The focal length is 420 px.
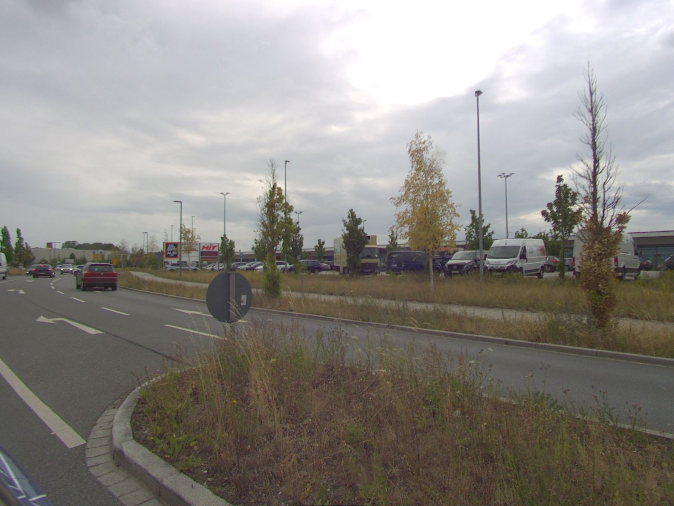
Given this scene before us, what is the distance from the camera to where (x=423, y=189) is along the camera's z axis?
19240 mm

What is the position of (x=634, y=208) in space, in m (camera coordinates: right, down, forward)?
(5.86, -0.86, 8.29)

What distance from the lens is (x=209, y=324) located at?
11.0m

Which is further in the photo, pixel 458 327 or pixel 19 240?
pixel 19 240

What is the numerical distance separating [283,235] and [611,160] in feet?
35.8

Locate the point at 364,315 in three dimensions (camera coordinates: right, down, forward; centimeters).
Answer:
(73, 163, 1130)

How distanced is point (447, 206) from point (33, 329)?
15.2 m

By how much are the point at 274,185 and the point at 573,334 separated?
11538mm

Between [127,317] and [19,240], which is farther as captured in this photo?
[19,240]

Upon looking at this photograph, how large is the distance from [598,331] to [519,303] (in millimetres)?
5785

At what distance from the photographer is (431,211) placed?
18674mm

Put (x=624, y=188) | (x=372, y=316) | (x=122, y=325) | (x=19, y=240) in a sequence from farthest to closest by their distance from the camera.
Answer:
(x=19, y=240) > (x=372, y=316) > (x=122, y=325) > (x=624, y=188)

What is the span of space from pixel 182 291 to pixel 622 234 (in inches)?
787

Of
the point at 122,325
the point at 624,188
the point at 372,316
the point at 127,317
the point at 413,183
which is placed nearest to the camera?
the point at 624,188

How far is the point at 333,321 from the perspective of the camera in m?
11.7

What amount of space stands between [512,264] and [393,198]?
860 centimetres

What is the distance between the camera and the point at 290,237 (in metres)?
16.3

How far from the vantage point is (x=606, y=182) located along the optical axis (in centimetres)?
854

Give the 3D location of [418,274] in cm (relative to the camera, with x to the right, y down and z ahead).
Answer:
(542, 139, 2777)

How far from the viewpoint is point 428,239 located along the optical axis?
17.9 m

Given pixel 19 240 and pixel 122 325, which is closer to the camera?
pixel 122 325

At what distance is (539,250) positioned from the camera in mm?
26607

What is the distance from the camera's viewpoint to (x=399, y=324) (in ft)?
35.8
